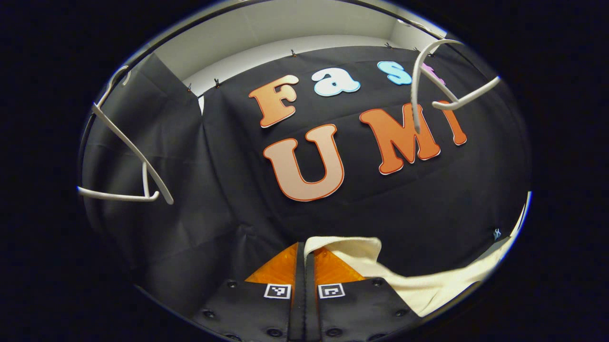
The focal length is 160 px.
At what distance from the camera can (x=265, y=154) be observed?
64.8 cm

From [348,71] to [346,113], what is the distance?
0.320 metres

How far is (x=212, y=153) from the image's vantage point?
0.673 m

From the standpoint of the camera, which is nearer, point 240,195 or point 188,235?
point 188,235

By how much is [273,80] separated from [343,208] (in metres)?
0.803

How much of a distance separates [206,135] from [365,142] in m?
0.799

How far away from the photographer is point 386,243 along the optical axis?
58.0cm

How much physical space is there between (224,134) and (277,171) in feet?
1.194

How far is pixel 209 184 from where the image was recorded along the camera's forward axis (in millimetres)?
605

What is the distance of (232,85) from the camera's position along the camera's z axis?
686 mm

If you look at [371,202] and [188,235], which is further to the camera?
[371,202]

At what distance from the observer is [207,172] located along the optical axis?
620 millimetres

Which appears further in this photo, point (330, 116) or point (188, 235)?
point (330, 116)

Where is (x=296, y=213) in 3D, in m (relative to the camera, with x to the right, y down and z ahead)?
(-0.035, 0.204, 0.633)

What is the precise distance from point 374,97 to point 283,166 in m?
0.578

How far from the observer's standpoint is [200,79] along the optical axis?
2.520 ft

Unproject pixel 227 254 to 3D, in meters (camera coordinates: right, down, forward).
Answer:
(-0.339, 0.408, 0.512)

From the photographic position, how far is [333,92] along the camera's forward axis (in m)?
0.626

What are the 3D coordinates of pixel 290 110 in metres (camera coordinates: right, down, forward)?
(-0.063, -0.320, 0.644)

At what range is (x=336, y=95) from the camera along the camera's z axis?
2.056ft

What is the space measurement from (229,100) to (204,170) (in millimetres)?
449
